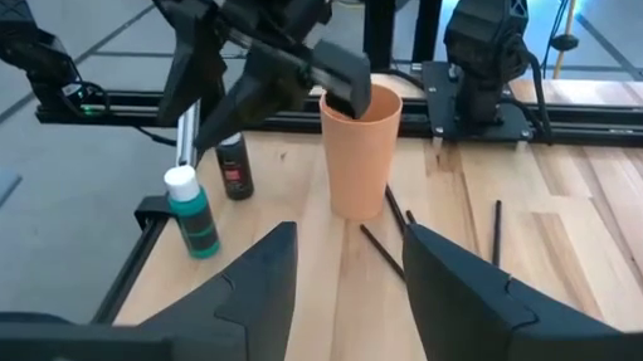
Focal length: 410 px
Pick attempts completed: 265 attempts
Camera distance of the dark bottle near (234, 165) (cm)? around 43.7 centimetres
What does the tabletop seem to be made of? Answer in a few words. Light wood planks
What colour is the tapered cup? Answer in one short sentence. The cup is orange.
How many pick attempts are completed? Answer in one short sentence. 265 pick attempts are completed.
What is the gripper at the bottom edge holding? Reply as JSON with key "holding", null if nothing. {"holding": null}
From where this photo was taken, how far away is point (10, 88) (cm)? around 237.4 centimetres
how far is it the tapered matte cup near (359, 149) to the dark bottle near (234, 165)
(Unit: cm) around 14.4 centimetres
